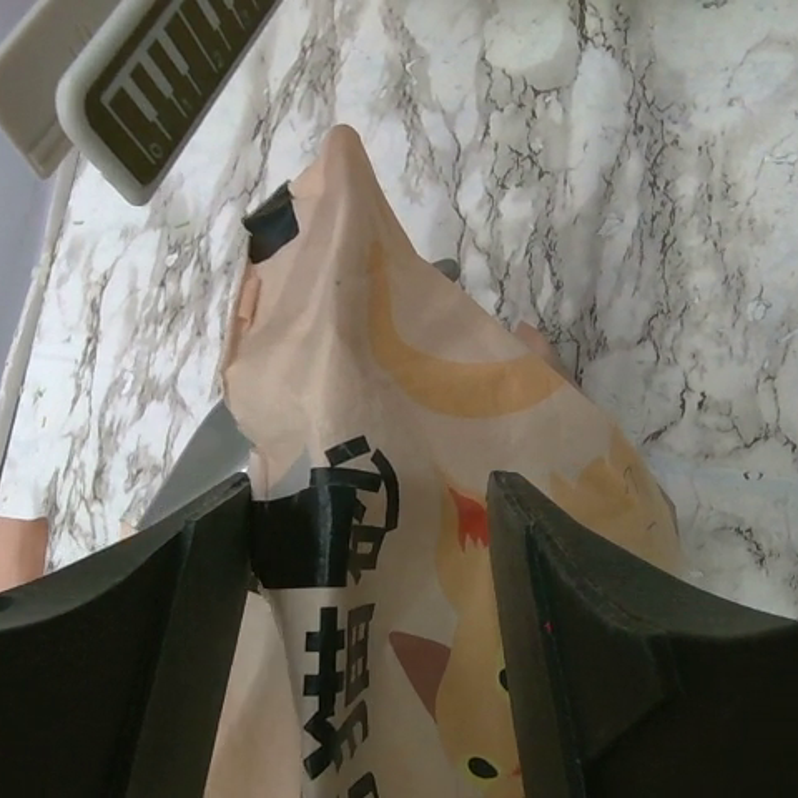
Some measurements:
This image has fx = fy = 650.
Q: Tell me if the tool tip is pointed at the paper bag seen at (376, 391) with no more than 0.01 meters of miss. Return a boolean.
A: False
